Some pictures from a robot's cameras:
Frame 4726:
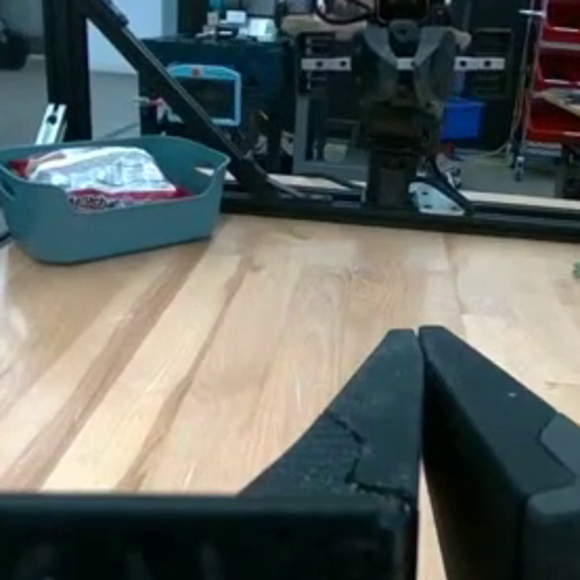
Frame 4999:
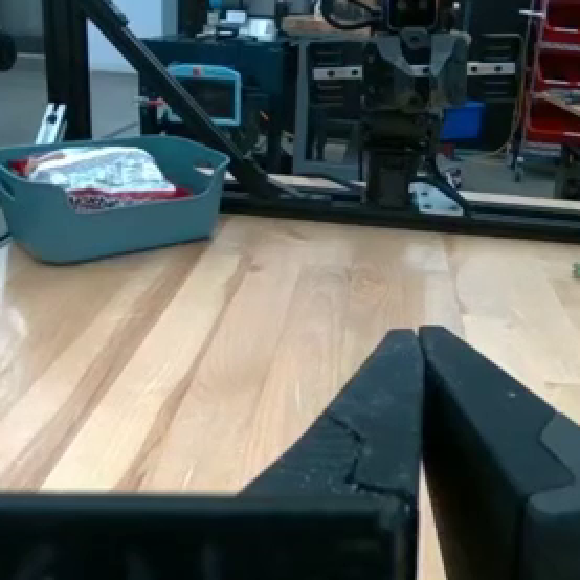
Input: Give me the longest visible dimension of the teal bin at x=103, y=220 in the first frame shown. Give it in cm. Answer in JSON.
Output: {"result_cm": 19.0}
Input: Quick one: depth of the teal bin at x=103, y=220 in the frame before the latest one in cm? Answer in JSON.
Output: {"result_cm": 59.0}
